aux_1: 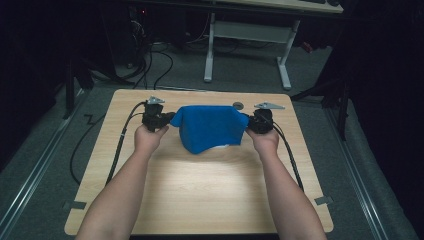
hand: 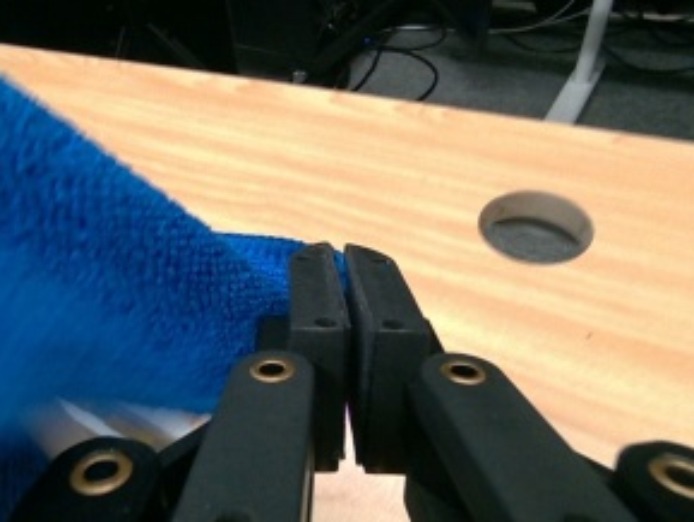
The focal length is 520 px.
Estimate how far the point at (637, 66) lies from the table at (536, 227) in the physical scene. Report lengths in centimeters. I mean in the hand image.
Estimated: 152.3 centimetres.
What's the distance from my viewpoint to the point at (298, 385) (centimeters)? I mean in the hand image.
About 6.7 centimetres.
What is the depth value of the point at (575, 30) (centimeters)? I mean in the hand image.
It's roughly 166.3 centimetres from the lens.
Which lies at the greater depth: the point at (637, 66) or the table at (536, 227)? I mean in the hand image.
The point at (637, 66).
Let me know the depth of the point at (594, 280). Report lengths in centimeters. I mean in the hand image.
Roughly 23.0 centimetres.
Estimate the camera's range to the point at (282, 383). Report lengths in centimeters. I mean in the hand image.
Roughly 6.7 centimetres from the viewpoint.
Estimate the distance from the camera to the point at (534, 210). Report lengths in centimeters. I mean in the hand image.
Estimated at 26.1 centimetres.
